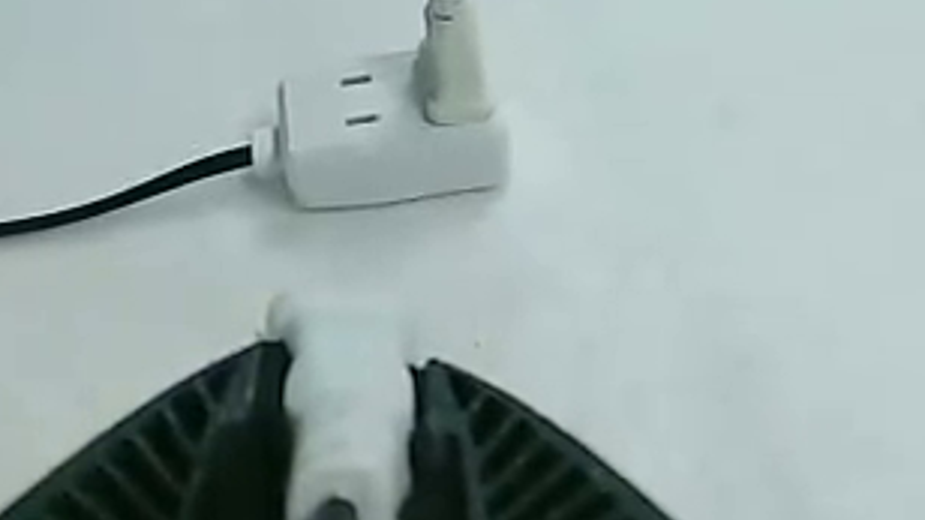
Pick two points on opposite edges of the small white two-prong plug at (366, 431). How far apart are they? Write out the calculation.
Actual size ≈ 1.1 cm
Opposite edges: (293, 438), (413, 428)
Apparent size = √((413 − 293)² + (438 − 428)²) = 120 px
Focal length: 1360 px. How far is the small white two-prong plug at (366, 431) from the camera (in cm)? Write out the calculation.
Distance = focal length × actual size ÷ apparent size = 1360 × 1.1 ÷ 120 = 12.5 cm
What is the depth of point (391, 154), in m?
0.29
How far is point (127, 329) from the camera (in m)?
0.29
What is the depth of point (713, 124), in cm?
29.8
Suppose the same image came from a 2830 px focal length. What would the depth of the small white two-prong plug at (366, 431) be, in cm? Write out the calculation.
Distance = focal length × actual size ÷ apparent size = 2830 × 1.1 ÷ 120 = 25.9 cm
